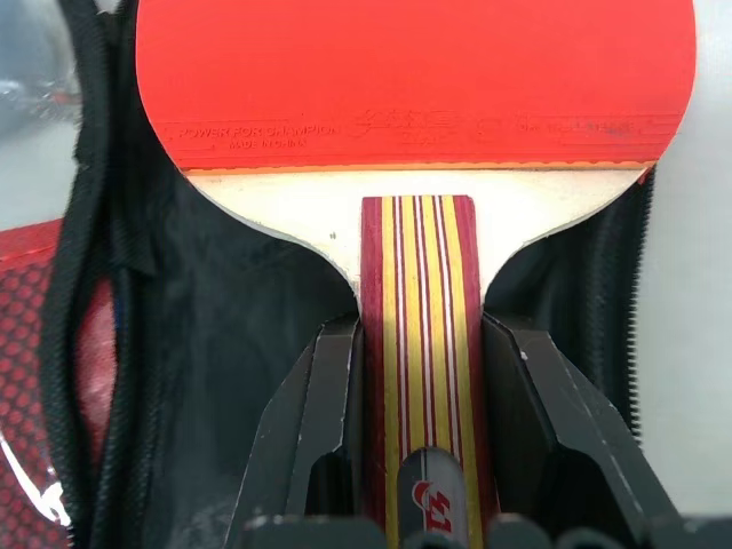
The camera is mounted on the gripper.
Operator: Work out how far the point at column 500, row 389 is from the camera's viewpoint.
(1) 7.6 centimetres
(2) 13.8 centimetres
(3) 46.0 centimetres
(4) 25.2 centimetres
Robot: (1)
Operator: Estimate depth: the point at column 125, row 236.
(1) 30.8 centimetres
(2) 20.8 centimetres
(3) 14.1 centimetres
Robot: (3)
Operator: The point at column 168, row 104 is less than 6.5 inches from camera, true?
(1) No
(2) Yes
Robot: (2)
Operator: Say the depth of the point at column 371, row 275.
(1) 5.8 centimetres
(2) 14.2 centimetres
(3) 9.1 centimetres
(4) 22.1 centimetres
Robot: (3)
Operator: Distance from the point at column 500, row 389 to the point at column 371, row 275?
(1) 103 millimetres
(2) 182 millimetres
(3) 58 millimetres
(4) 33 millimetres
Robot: (4)
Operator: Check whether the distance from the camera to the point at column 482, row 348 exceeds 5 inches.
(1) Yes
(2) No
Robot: (2)
